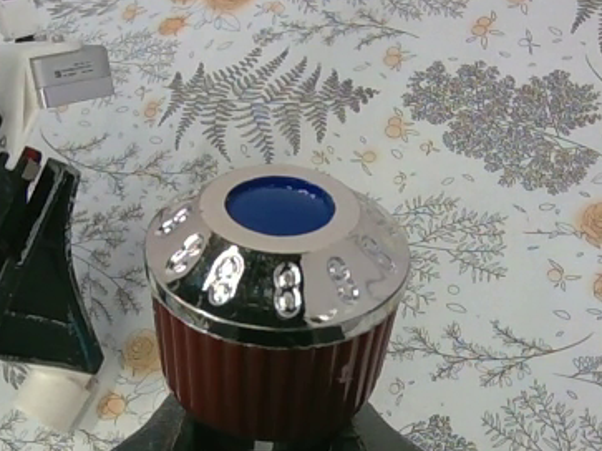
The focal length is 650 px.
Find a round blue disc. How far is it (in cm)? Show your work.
Position in the image: (271, 206)
Edge pixels: (226, 206), (334, 206)
Apparent size = 334 - 226 = 108 px
Actual size ≈ 1.6 cm
Depth = focal length · actual size / apparent size = 650 · 1.6 / 108 = 9.6 cm
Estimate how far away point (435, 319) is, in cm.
36.7
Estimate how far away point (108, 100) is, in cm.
49.5
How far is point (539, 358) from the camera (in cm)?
34.5
